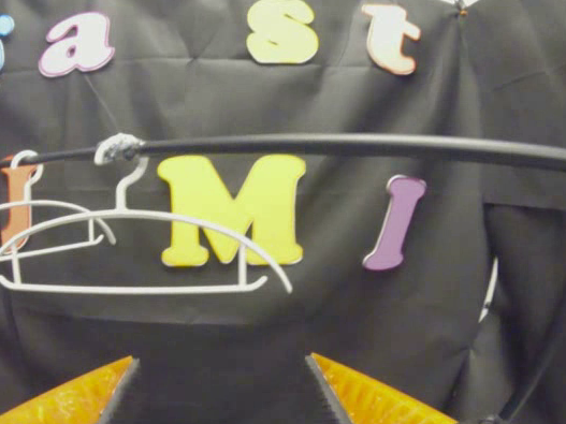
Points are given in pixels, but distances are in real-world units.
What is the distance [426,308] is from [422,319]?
4.0cm

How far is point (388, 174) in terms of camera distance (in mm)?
910

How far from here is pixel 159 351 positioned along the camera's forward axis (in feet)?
2.718

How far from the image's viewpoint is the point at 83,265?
2.556 feet

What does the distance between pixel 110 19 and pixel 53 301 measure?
3.025 feet

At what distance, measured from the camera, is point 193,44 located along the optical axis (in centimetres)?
80.8

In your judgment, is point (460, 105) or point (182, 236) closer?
point (182, 236)

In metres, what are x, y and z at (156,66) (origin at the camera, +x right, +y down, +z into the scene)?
(-0.315, -0.444, 0.789)

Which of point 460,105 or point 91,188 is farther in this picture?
point 460,105

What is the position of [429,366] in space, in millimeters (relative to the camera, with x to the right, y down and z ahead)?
(510, 560, 966)

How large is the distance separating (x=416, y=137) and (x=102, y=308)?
871mm

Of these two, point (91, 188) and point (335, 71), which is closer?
point (91, 188)

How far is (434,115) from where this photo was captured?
93.3cm

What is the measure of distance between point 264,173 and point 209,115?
216 millimetres

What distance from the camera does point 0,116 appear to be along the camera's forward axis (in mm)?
675

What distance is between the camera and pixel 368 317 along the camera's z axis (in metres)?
0.926

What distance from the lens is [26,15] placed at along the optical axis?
67.4 centimetres
